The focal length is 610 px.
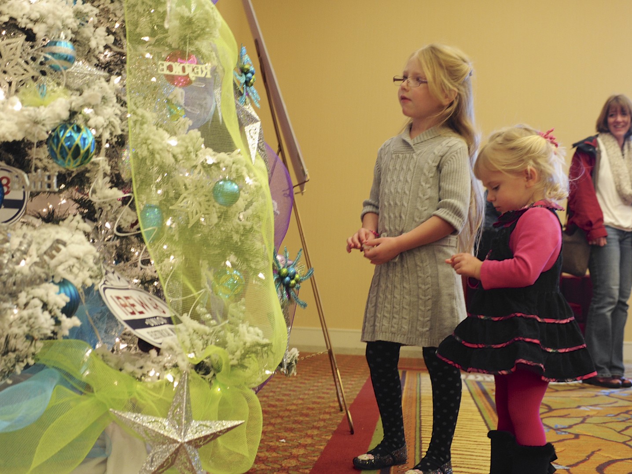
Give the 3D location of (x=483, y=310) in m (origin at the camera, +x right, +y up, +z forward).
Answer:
(0.37, -0.16, 1.36)

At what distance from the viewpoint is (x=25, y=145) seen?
1170mm

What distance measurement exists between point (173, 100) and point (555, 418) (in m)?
1.88

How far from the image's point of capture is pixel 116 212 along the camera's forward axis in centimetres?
125

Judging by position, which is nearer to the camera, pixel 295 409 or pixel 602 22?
pixel 295 409

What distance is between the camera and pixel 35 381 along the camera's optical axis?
1047 millimetres

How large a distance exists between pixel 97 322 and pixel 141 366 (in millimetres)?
134

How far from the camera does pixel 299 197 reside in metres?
4.89

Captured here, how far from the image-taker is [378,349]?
162cm

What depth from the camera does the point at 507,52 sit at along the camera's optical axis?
4.80 m

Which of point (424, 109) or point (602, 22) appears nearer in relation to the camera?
point (424, 109)

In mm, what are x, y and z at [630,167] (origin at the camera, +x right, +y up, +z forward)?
(1724, 379, 3420)

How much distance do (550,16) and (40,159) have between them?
4.59 m

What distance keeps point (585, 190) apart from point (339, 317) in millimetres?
2103

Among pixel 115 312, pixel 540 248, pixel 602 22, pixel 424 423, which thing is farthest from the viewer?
pixel 602 22

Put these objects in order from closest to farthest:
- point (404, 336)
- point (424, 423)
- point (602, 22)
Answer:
point (404, 336)
point (424, 423)
point (602, 22)

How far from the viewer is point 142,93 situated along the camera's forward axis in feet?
3.86

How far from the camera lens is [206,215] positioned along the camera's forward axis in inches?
46.4

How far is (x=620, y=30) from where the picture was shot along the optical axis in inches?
187

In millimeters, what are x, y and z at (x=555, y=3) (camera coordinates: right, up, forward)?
(1849, 1808, 4806)

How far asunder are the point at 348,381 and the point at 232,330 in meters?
2.16

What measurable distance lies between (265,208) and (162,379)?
1.23 ft

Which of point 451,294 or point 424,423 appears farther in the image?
point 424,423
